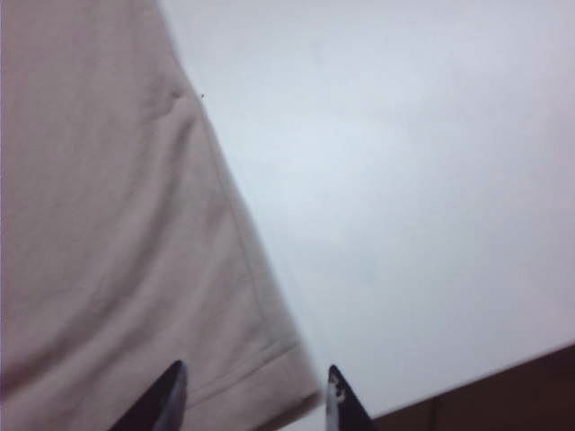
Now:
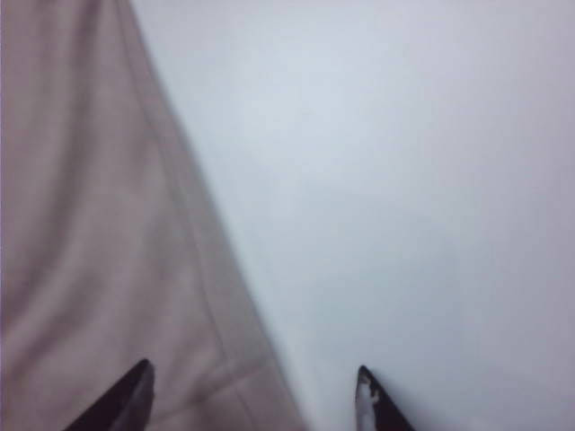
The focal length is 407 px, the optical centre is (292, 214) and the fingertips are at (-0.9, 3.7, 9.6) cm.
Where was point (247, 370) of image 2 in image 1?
[287, 348]
